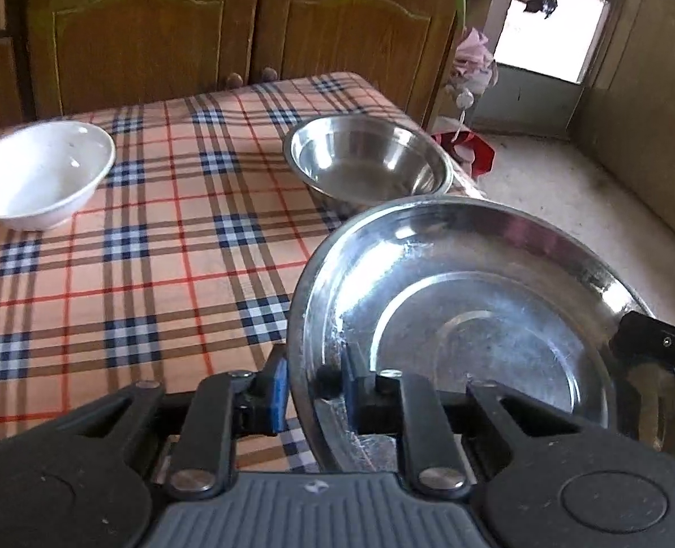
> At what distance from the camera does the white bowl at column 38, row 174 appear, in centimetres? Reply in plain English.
The estimated depth of the white bowl at column 38, row 174 from the camera is 33.6 centimeters.
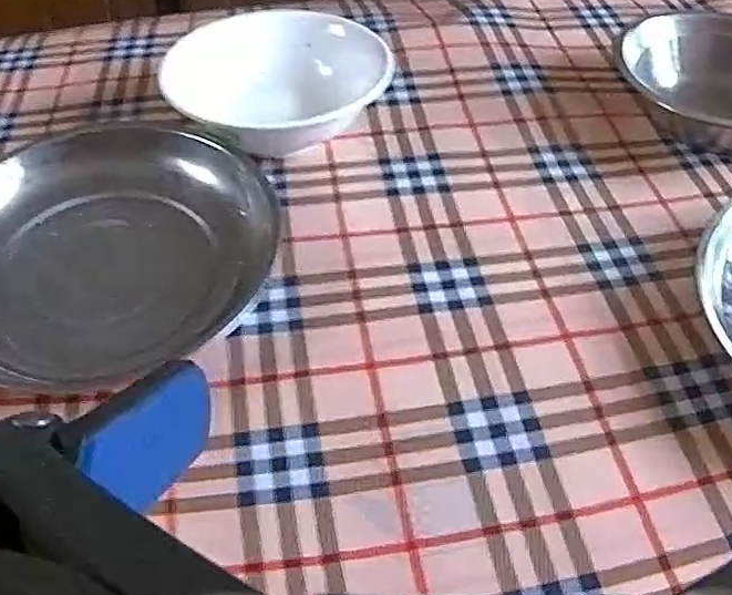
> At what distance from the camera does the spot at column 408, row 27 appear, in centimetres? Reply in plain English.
The estimated depth of the spot at column 408, row 27 from the camera is 65.3 centimeters.
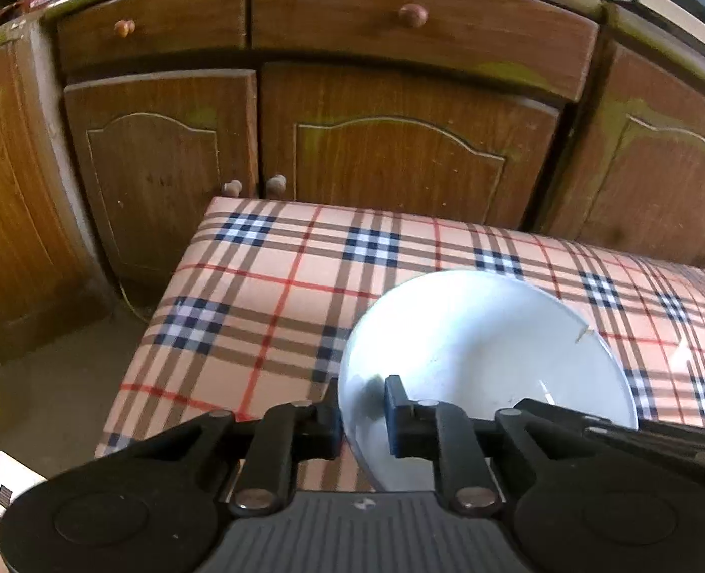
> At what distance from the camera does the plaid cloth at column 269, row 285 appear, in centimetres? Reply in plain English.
The estimated depth of the plaid cloth at column 269, row 285 from the camera is 25.1 centimeters.
